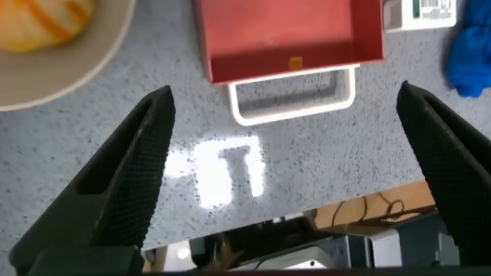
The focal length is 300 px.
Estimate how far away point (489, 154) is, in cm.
8.0
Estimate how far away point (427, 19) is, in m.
0.37
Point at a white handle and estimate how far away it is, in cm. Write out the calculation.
Location: (277, 114)
Edge pixels: (230, 106), (354, 84)
Span in the image = √((354 - 230)² + (106 - 84)²) = 126 px
Actual span ≈ 14.9 cm
Distance = focal length × actual span / span in the image = 300 × 14.9 / 126 = 35.5 cm
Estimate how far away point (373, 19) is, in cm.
33.8
